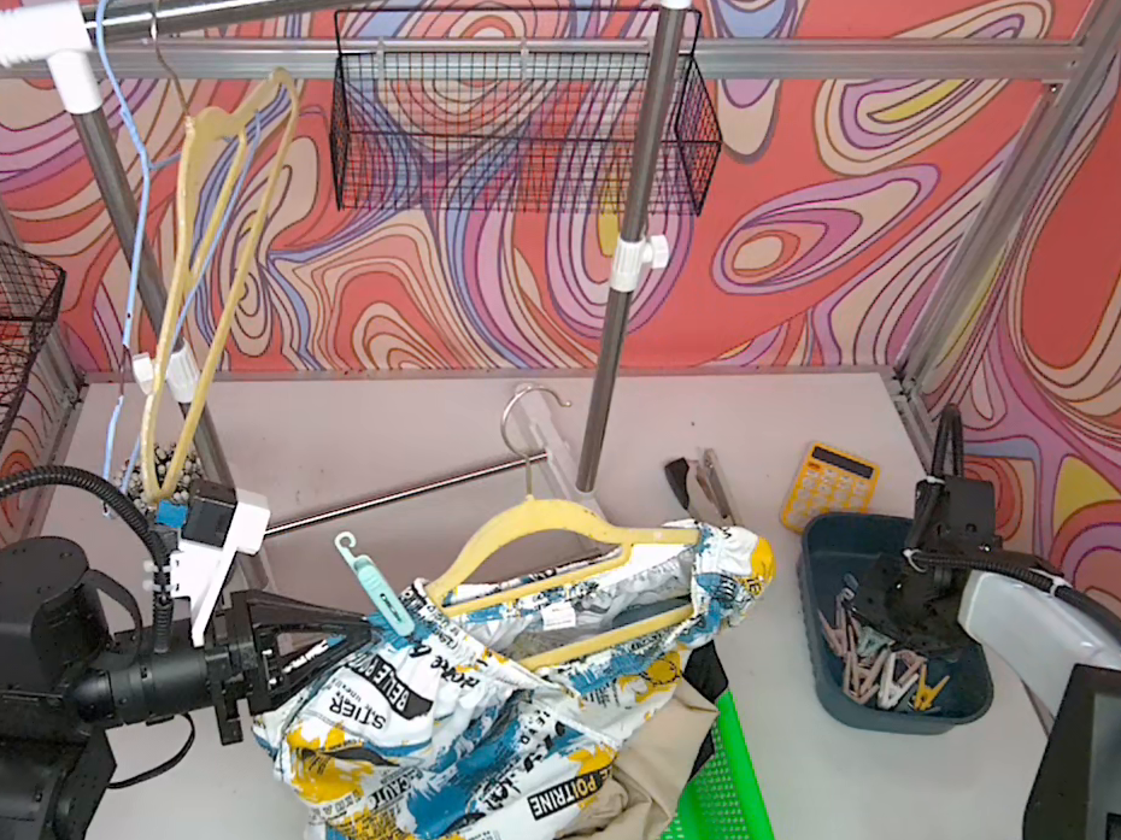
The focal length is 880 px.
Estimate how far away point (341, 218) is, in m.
1.091
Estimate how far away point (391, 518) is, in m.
1.050
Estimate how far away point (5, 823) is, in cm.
44.5
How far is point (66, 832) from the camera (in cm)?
45.9
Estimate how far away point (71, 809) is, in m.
0.459
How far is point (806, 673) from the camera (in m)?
0.942
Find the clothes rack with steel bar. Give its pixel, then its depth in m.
(72, 36), 0.487 m
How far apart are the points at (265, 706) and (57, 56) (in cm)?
39.7
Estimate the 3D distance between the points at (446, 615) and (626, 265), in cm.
36.4
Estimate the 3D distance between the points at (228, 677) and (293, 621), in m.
0.055
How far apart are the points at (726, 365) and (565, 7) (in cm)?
55.1
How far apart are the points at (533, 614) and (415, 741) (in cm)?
12.2
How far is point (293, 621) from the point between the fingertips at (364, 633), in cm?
5.2
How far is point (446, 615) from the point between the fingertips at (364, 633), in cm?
5.8
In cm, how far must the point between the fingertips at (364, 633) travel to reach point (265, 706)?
7.6
